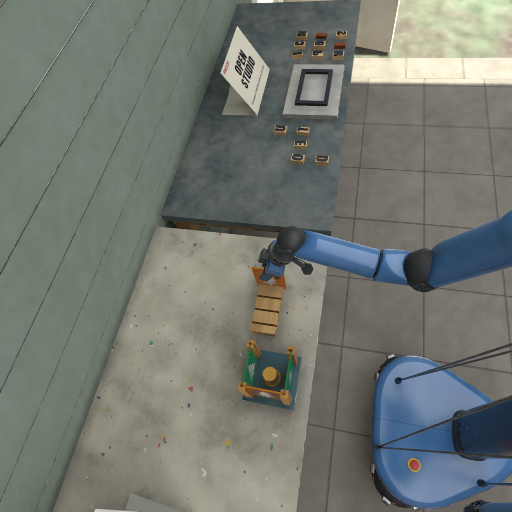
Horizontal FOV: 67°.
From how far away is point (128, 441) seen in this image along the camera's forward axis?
43.98 inches

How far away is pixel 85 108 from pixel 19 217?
35.9 centimetres

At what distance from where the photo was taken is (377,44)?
297.2cm

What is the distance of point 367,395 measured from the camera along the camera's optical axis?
186.8 cm

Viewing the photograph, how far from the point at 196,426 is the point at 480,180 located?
7.219ft

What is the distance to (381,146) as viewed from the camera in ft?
8.452

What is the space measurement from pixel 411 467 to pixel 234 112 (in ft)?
5.324

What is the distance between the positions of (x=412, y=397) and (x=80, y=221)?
4.691 ft

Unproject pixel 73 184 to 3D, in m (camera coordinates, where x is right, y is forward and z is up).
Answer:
(-0.481, 1.008, 0.188)

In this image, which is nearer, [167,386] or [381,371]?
[167,386]

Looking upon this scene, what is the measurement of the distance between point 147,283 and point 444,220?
177.0cm

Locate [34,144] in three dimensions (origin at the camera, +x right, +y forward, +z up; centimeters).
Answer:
(-50.4, 87.0, 25.4)

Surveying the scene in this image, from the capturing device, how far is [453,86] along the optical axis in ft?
8.985

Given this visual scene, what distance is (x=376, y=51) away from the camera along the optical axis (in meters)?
3.046

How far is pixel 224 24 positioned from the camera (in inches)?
77.00

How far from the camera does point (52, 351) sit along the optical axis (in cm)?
100.0

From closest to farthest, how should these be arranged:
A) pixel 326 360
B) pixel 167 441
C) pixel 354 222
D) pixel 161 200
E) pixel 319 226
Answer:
pixel 167 441, pixel 319 226, pixel 161 200, pixel 326 360, pixel 354 222

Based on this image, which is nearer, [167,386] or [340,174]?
[167,386]

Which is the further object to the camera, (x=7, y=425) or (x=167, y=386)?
(x=167, y=386)

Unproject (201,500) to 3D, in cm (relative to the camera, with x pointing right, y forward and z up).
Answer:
(-14.6, 102.1, -65.3)

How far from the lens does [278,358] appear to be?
114.0 cm

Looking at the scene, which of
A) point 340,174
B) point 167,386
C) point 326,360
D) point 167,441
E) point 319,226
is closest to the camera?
point 167,441

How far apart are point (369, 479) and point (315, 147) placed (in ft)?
4.817
